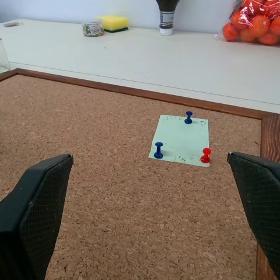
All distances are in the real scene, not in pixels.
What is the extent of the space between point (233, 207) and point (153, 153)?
76 mm

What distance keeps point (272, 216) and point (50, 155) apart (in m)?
0.17

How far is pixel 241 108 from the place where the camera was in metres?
0.27

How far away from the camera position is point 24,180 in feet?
0.23

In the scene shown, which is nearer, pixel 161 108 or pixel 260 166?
pixel 260 166

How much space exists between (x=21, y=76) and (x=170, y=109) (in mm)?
253

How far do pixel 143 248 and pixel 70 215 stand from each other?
0.05 m

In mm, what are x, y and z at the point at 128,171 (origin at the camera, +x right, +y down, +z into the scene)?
(-9, 25, 185)

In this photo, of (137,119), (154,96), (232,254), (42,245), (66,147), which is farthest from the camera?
(154,96)

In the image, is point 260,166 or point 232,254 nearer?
point 260,166

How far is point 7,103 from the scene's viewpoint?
278mm

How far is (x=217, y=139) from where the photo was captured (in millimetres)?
222

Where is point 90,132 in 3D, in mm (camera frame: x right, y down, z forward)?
(-50, -8, 230)

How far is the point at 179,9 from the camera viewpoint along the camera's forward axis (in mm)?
644

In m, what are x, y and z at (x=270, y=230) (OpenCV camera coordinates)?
(0.042, 0.029, 0.075)

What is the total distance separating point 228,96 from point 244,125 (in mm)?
99

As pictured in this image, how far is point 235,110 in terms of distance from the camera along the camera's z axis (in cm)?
26.5

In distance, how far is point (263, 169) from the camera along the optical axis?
0.257 ft

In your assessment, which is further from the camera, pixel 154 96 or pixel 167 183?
pixel 154 96

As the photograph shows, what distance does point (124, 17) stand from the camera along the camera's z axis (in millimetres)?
712

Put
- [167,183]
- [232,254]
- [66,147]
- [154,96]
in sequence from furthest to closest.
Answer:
[154,96] > [66,147] > [167,183] > [232,254]

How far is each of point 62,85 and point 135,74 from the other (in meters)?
0.13

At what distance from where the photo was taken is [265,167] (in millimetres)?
78
